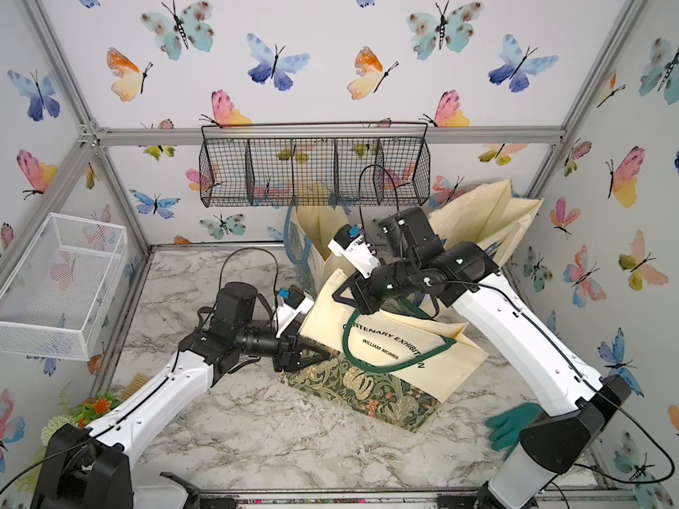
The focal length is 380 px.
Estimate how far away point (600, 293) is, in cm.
87.1
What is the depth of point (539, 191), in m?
1.067
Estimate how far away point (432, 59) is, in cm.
84.2
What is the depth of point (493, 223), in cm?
106.0
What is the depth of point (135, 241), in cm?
120.6
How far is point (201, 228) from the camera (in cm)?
121.9
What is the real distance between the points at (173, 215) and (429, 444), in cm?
96.2
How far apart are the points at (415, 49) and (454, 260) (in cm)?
58.8
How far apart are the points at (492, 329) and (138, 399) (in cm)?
46.3
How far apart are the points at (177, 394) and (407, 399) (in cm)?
49.1
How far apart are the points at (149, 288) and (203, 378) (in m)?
0.683
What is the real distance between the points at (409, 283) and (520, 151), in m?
0.735
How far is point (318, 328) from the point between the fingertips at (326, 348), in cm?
4.3
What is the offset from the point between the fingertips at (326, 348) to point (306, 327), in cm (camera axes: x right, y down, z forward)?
-3.9, -4.2, -0.5
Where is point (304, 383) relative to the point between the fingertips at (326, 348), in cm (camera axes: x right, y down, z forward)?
-4.3, 6.8, 1.1
